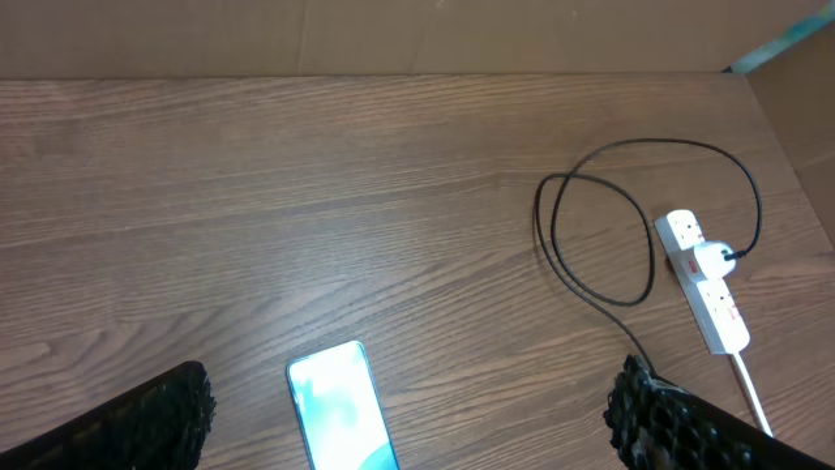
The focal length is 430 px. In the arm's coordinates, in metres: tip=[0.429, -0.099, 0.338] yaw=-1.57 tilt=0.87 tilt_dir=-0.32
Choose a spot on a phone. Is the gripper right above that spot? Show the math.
Phone: at (329, 376)
Going straight down, the gripper lands at: (291, 390)
Offset right in the image ≈ 0.034 m
Offset up in the image ≈ 0.013 m
Image right, in the arm's axes = (cos(yaw), sin(yaw)) = (cos(-1.57), sin(-1.57)) = (0.001, -1.000)
Image up, in the arm's axes = (-sin(yaw), cos(yaw)) = (1.000, 0.001)
Move = offset right · image right + offset up · image up = 0.034 · (0.001, -1.000) + 0.013 · (1.000, 0.001) = (0.013, -0.034) m
Target = tip + move = (0.429, -0.099) + (0.013, -0.034) = (0.442, -0.133) m
Distance to move = √(0.013² + (-0.034)²) = 0.036 m
Lined up (within 0.02 m)? 0.036 ≥ 0.02, so no
